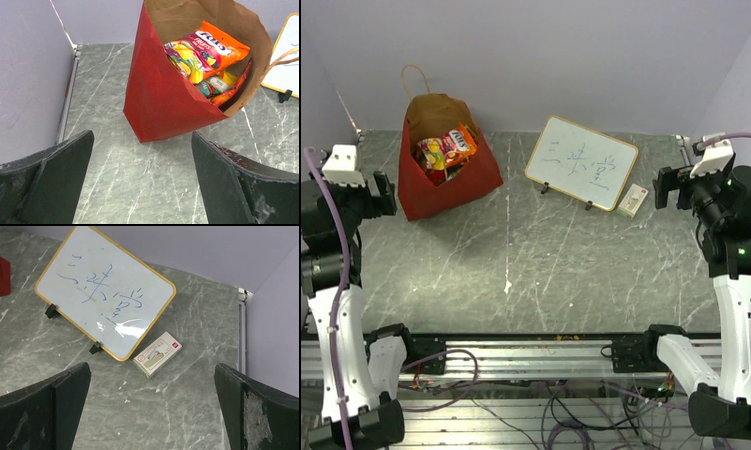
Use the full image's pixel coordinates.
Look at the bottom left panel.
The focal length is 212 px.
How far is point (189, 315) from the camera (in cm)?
59.9
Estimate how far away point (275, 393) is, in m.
0.091
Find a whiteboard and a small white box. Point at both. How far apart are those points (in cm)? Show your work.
Whiteboard: pixel (105, 289), depth ≈ 48.7 cm
Small white box: pixel (157, 354), depth ≈ 48.7 cm
Difference across the image ≈ 19.3 cm
Depth difference = 48.7 - 48.7 = 0.0 cm
Straight-line distance = sqrt(difference across the image^2 + depth difference^2) = sqrt(19.3^2 + 0.0^2) = 19.3 cm
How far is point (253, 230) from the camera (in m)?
0.514
